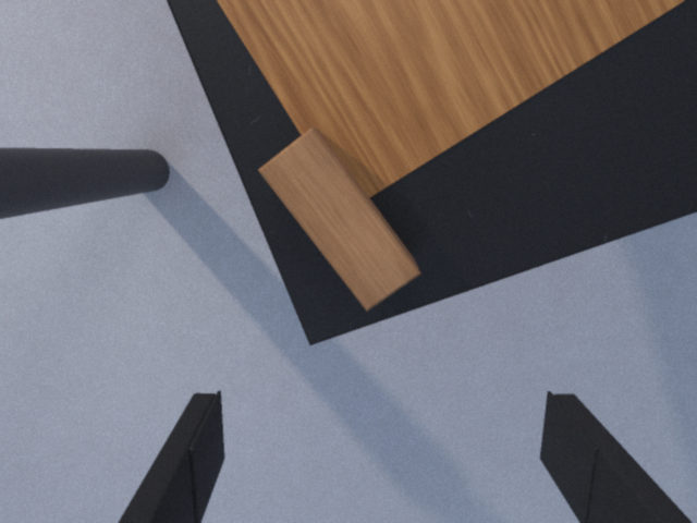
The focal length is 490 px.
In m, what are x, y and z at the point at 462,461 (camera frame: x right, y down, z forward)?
(0.277, 0.487, 1.205)

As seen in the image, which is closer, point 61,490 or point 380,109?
point 380,109

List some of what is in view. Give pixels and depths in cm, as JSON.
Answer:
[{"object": "block", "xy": [340, 218], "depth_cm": 24.7}]

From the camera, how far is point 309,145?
0.786 ft

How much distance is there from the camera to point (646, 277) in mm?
1093

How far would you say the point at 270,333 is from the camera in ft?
3.774

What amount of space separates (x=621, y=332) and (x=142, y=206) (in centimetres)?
111.4

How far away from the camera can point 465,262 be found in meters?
0.294

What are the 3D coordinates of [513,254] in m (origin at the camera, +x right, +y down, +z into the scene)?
(0.097, -0.004, 0.292)

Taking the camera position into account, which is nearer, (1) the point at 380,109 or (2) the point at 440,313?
(1) the point at 380,109

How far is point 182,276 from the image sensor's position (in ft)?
3.698

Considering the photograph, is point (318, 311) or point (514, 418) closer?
point (318, 311)

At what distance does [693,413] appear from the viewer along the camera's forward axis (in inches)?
45.61

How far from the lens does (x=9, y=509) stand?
127.7 centimetres

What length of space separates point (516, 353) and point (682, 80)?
3.115ft

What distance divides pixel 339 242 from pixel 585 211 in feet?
0.482

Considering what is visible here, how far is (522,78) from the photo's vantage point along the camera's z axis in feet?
0.885

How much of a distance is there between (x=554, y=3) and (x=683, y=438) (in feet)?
4.164
